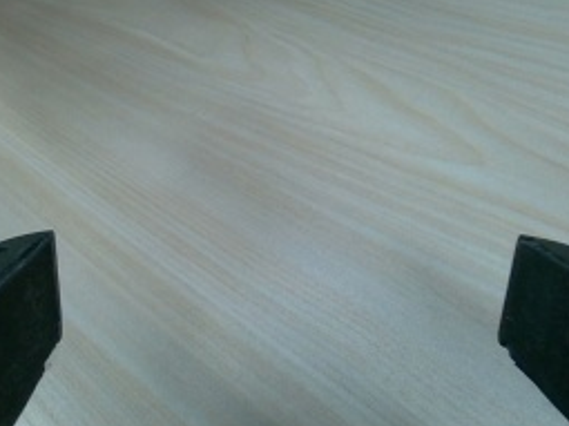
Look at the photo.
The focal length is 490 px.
Between the surface at (554, 413) and the surface at (219, 146), the lens is nearest to the surface at (554, 413).
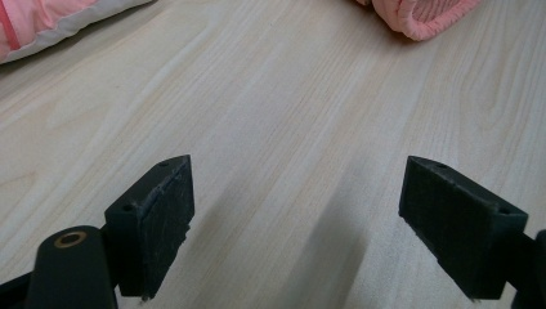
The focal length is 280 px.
Between the surface at (305, 260) and the surface at (139, 189), the lens is nearest to the surface at (139, 189).
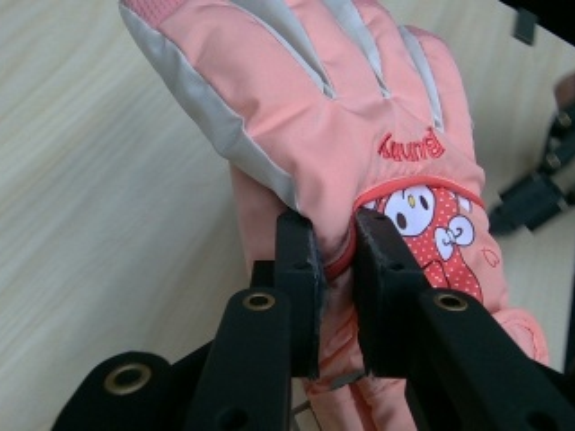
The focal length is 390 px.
Between the surface at (24, 35) and the surface at (26, 288), the lens is nearest to the surface at (26, 288).
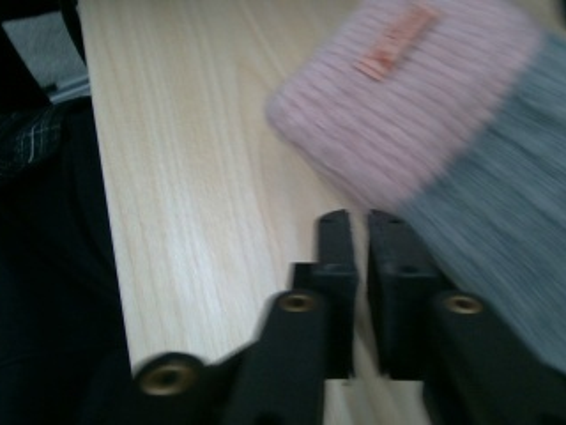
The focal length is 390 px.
Between the surface at (130, 277) and the surface at (513, 282), the lens is nearest to the surface at (513, 282).
